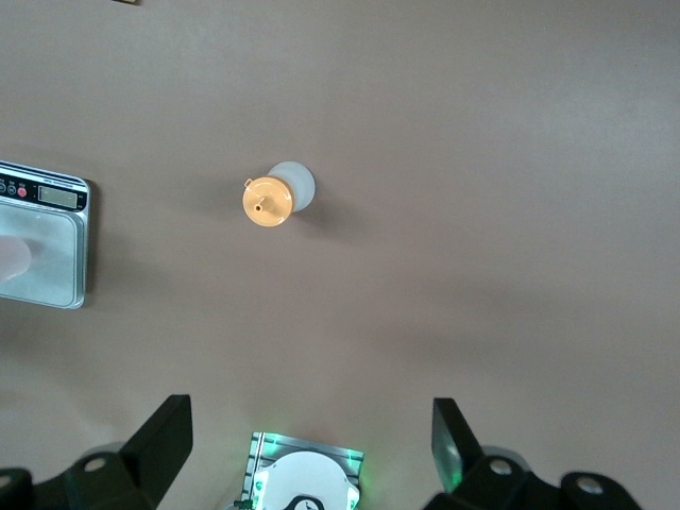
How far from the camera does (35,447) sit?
2.374 ft

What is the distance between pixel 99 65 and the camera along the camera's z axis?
551mm

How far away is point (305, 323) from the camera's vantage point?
64.2cm

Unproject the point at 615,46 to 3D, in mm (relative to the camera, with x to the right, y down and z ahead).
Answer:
(351, -271, 524)

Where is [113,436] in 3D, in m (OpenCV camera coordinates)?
(-0.401, 0.314, 0.712)

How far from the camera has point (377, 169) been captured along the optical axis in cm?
57.5

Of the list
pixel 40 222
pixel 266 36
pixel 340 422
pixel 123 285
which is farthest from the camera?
pixel 340 422

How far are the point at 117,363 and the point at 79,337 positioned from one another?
0.074 meters

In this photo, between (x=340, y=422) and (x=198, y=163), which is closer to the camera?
(x=198, y=163)

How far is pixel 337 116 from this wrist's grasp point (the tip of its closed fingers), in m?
0.467

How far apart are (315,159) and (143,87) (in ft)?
0.826

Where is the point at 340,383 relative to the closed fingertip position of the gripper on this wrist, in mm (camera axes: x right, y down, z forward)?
(7, 146, 505)

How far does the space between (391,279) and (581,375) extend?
347 mm

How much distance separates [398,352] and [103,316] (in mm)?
473

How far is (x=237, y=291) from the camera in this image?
63.2 centimetres

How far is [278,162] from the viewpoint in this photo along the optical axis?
1.894 ft

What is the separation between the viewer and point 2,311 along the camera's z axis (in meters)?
0.654

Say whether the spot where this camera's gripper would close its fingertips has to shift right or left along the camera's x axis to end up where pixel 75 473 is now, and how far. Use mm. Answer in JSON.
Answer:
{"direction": "left", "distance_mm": 56}

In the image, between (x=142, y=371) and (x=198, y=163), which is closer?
(x=198, y=163)

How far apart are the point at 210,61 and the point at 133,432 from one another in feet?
2.037

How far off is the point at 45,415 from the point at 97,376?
0.432 ft

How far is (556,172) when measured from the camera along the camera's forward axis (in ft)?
1.865

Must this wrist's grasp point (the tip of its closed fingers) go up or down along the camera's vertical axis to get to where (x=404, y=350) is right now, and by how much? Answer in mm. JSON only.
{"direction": "down", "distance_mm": 87}

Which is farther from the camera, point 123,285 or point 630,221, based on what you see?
point 123,285

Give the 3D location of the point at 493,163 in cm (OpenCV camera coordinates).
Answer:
(20.9, -13.0, 56.8)

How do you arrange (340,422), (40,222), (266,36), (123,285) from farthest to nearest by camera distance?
(340,422)
(123,285)
(40,222)
(266,36)

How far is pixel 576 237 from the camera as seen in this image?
1.942ft
